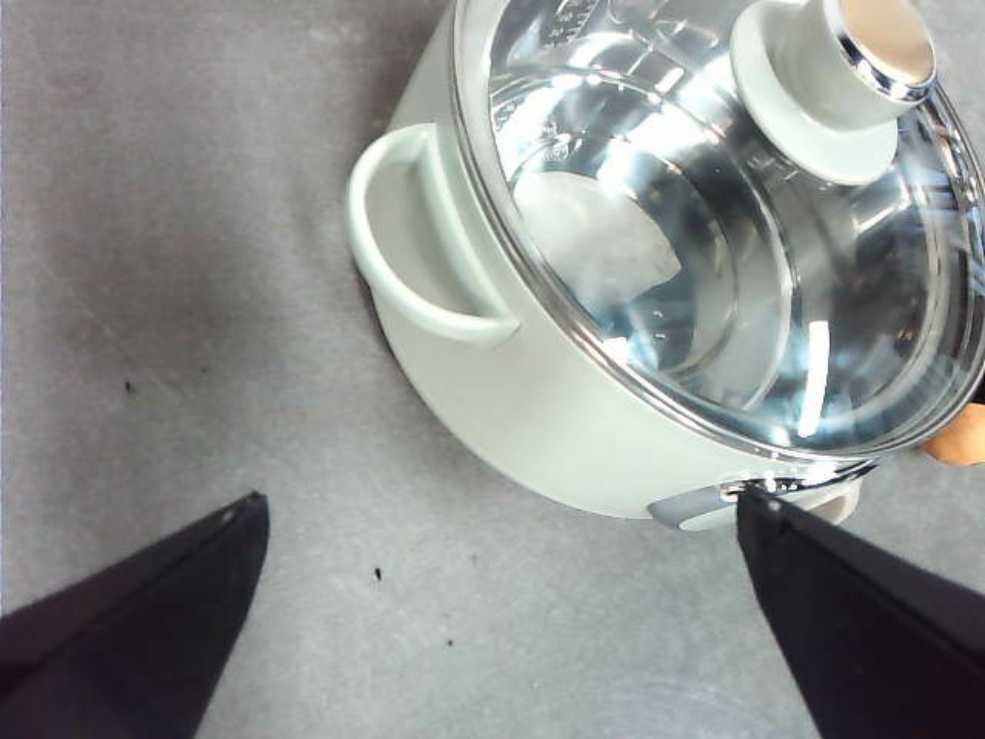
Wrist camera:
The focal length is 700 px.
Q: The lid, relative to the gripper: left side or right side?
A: right
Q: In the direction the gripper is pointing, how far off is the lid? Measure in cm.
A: 21.6
